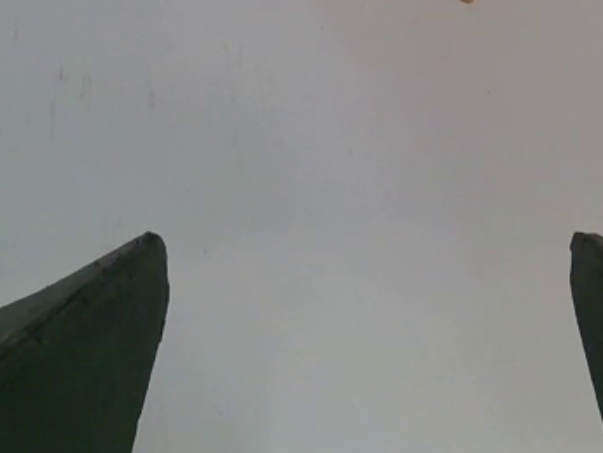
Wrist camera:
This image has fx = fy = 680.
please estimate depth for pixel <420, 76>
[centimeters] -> 36.7 centimeters
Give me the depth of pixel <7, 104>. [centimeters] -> 35.5 centimeters
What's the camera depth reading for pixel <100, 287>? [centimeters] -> 11.9 centimeters
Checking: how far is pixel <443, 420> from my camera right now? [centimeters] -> 33.3 centimeters
